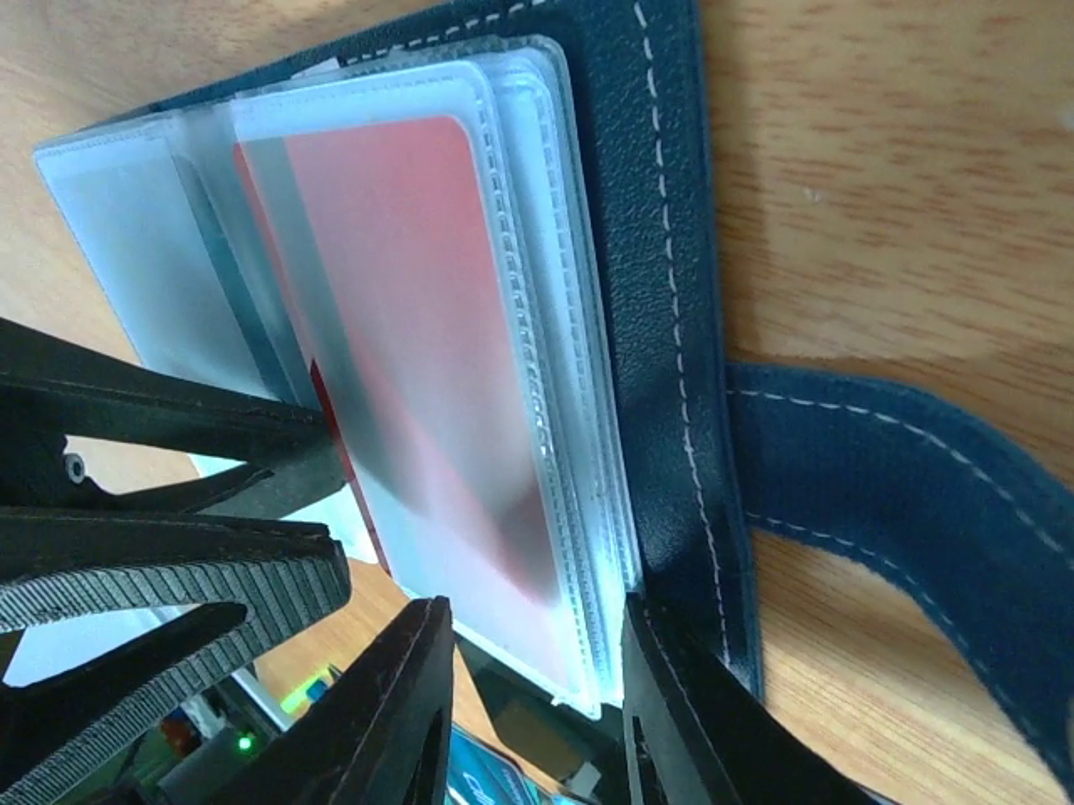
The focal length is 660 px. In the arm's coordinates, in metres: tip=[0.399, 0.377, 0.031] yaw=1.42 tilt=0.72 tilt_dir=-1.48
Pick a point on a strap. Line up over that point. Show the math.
Strap: pixel (866, 470)
Where the gripper would land: (551, 616)
Gap right in the image ≈ 0.031 m
Gap up in the image ≈ 0.039 m
Image right, in the arm's axes = (cos(yaw), sin(yaw)) = (cos(1.42), sin(1.42)) = (0.150, 0.989)
Image up, in the arm's axes = (-sin(yaw), cos(yaw)) = (-0.989, 0.150)
Move = gap right · image right + gap up · image up = 0.031 · (0.150, 0.989) + 0.039 · (-0.989, 0.150) = (-0.034, 0.037) m
Target = tip + move = (0.399, 0.377) + (-0.034, 0.037) = (0.365, 0.414) m
Length of the move = √((-0.034)² + 0.037²) = 0.050 m
Already lined up (within 0.02 m)? 0.050 ≥ 0.02, so no
